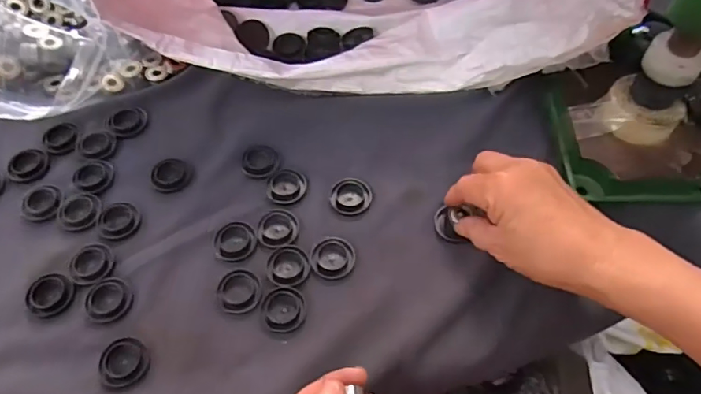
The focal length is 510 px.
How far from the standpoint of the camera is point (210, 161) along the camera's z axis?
44.8 centimetres

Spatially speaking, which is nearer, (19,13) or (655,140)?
(655,140)

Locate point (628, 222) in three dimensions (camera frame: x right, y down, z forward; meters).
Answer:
(0.216, 0.020, 0.401)

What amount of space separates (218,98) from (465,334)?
302 millimetres

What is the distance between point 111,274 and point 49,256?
54mm

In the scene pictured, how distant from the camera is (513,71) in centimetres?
45.6

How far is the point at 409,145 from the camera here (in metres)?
0.461

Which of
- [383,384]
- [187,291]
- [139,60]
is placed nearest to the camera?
[383,384]

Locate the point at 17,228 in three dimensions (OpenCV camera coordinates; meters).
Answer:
(-0.269, 0.026, 0.416)

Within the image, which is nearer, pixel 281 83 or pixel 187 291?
pixel 187 291

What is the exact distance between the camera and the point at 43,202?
16.79 inches

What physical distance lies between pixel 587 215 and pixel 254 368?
242 mm

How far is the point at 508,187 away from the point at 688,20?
0.166m

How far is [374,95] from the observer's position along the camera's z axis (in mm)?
487

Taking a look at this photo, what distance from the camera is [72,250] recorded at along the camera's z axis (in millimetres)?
402

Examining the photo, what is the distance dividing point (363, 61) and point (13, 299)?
1.093 feet

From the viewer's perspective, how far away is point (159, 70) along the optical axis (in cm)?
50.4

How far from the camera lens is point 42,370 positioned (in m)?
0.357

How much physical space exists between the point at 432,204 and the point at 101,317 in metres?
0.265

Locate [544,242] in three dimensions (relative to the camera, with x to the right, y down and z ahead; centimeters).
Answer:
(11.9, 2.8, 31.6)

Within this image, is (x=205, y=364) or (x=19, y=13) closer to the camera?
(x=205, y=364)

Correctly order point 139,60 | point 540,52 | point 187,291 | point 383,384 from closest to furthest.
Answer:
point 383,384, point 187,291, point 540,52, point 139,60

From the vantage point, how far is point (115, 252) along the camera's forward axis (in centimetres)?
40.2
